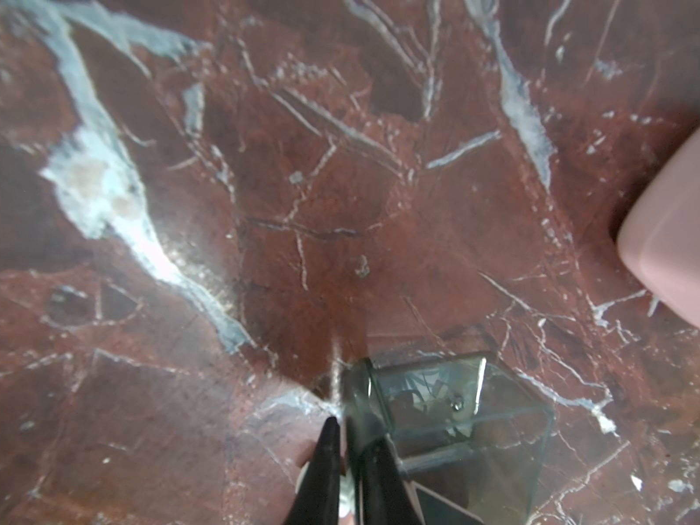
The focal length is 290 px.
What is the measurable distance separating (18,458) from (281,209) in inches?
4.58

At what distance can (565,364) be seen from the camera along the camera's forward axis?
0.374 feet

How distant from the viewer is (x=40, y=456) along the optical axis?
0.097 m

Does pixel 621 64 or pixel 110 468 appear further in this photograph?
pixel 110 468

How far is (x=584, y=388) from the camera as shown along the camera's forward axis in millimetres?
120

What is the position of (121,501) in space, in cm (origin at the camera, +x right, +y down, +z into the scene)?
(-8.3, 8.1, 10.7)

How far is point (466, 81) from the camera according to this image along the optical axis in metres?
0.076

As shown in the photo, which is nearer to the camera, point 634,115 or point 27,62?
point 27,62

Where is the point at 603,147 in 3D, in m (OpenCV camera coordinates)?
(0.075, -0.032, 0.086)

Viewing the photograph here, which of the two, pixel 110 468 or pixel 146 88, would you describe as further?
pixel 110 468

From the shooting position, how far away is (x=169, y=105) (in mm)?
70

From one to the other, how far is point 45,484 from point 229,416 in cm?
6.6

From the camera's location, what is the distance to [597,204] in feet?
0.304

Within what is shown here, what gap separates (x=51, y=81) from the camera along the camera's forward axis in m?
0.065

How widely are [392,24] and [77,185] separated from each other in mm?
85

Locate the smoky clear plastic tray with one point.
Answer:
(467, 422)

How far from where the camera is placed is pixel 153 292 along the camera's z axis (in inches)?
3.30
